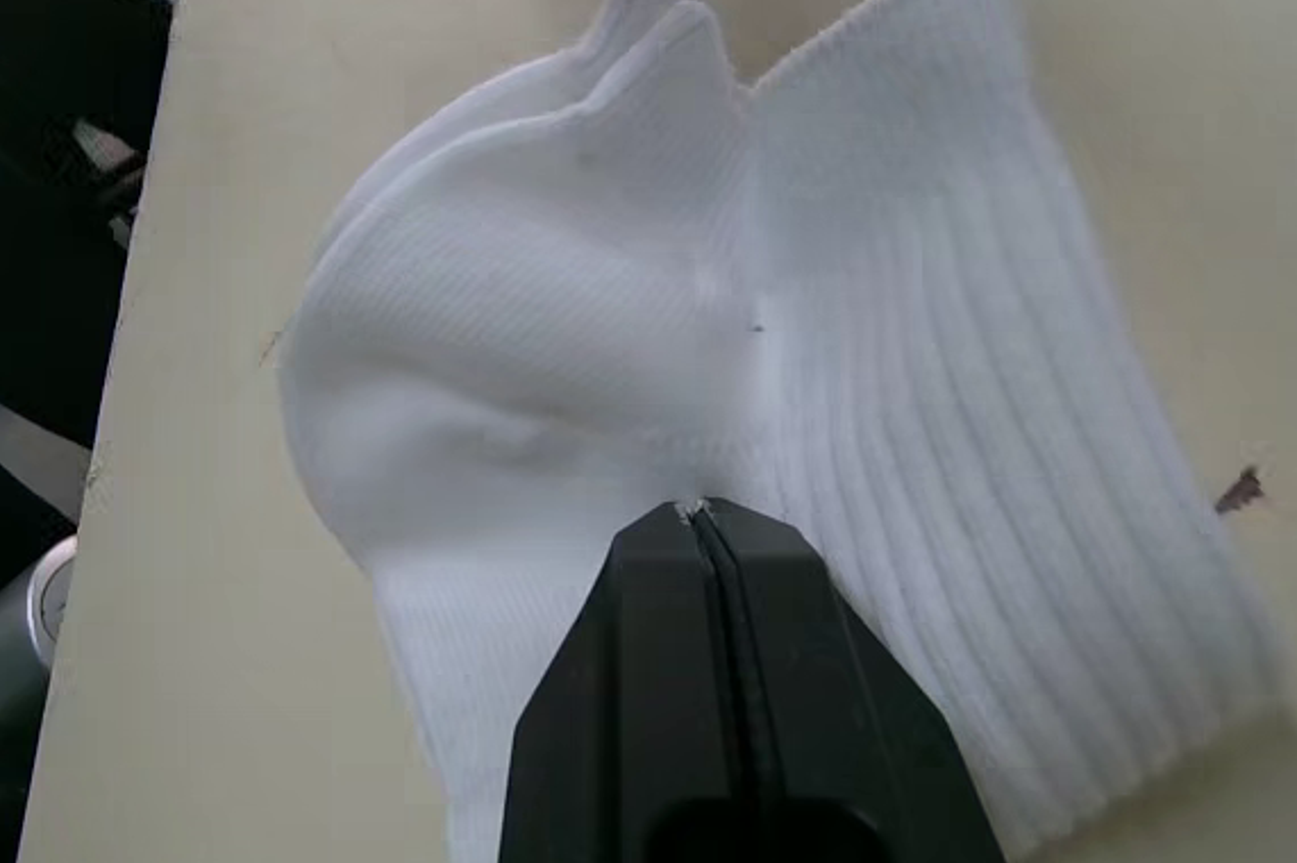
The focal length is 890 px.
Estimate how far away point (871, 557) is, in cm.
8.2
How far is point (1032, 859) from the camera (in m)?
0.074
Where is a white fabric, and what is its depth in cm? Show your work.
Location: (634, 282)
Opposite edges: (370, 570), (1116, 304)
Size in pixels = sqrt((1116 - 370)**2 + (570 - 304)**2) = 792 px
True size ~ 8.6 cm
Distance = focal length * true size / size in pixels = 890 * 8.6 / 792 = 9.7 cm
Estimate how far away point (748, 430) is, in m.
0.099
